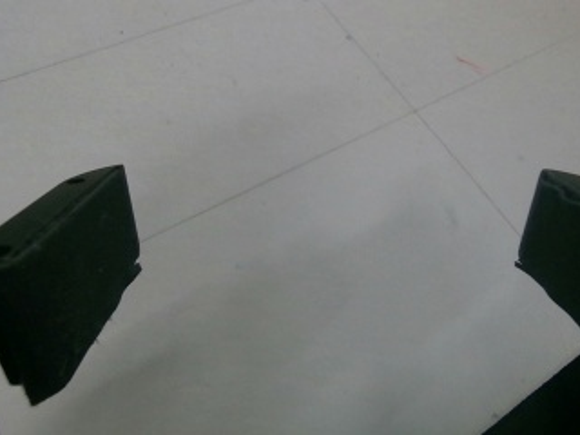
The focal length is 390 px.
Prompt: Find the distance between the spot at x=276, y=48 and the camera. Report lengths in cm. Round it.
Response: 18 centimetres

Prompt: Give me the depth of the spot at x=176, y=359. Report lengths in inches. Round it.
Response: 5 inches

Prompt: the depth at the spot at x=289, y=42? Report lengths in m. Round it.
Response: 0.18 metres

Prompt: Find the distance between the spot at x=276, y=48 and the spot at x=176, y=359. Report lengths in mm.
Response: 137 millimetres

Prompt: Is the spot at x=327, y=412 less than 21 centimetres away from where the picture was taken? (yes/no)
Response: yes

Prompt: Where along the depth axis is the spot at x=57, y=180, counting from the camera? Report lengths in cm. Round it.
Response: 15 centimetres

